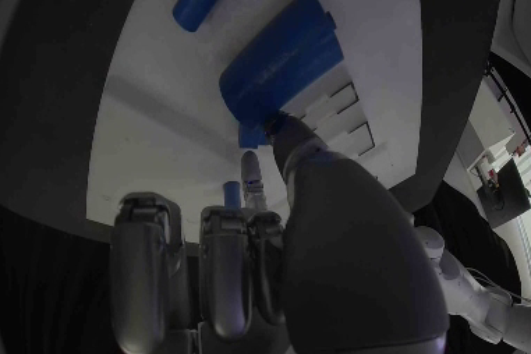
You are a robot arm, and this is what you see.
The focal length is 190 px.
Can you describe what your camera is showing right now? My dark robotic fingers are reaching over a white surface with blue objects on it, including a large blue cylinder.
How broad is the thick blue cylinder at <280, 64>? 3.1 centimetres
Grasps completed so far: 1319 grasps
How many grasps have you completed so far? I have completed 1319 grasps so far.
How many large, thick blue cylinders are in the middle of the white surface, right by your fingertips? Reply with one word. One
